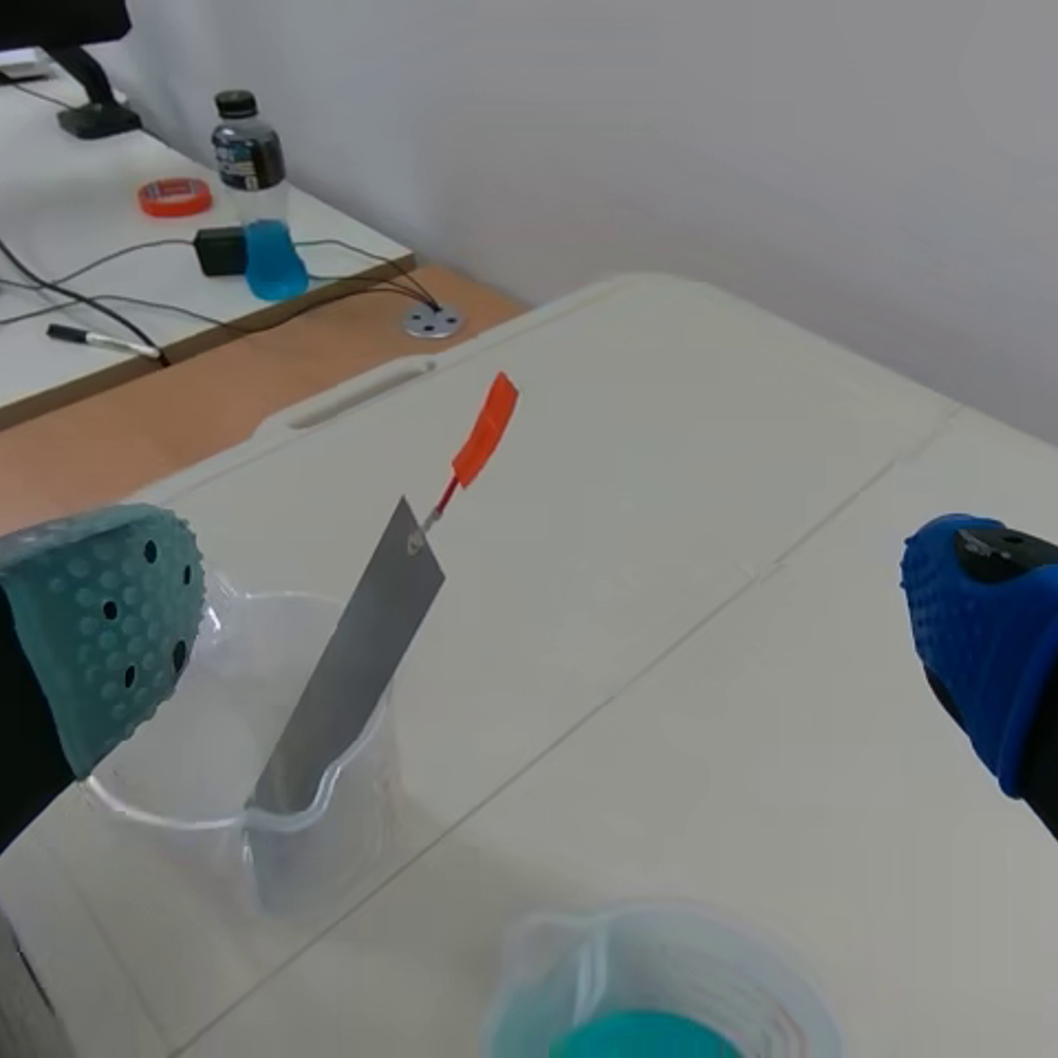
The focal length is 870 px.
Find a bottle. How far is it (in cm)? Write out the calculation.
Location: (250, 155)
Edges: (236, 91), (278, 299)
Size in pixels = sqrt((278 - 236)**2 + (299 - 91)**2) = 212 px
Actual size ~ 22.4 cm
Distance from the camera = focal length * actual size / size in pixels = 870 * 22.4 / 212 = 91.9 cm
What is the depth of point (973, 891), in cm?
33.1
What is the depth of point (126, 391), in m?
0.89
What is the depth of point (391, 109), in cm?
102.7
